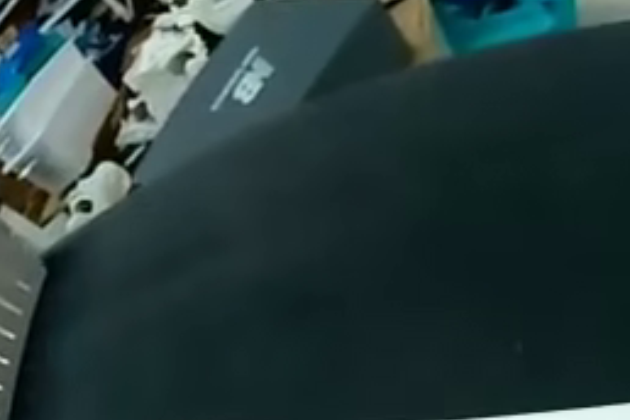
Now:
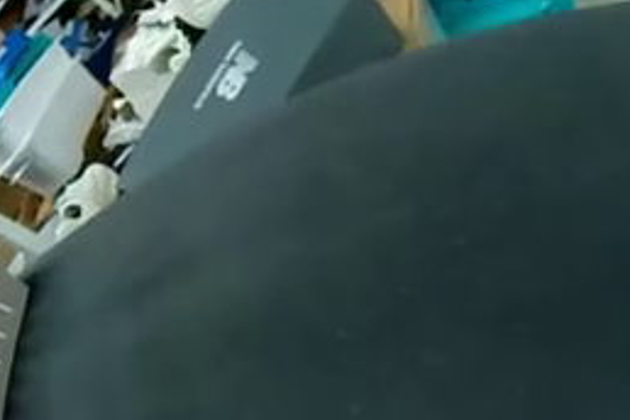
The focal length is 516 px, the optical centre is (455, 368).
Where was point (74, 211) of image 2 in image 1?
[85, 205]
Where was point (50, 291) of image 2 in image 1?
[67, 272]
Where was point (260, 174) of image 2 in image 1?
[284, 164]
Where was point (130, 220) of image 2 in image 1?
[153, 206]
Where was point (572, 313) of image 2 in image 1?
[563, 283]
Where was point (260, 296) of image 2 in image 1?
[282, 270]
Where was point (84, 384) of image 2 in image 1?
[103, 354]
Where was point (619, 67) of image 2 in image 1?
[610, 78]
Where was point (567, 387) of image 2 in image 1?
[558, 344]
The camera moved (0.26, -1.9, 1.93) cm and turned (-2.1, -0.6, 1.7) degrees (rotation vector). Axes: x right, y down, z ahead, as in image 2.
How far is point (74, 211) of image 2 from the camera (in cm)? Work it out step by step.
In image 1: (85, 205)
Lens distortion: too large to triangulate
Depth ≈ 64.5 cm
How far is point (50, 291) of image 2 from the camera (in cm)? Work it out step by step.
In image 1: (67, 272)
Lens distortion: too large to triangulate
Depth ≈ 27.6 cm
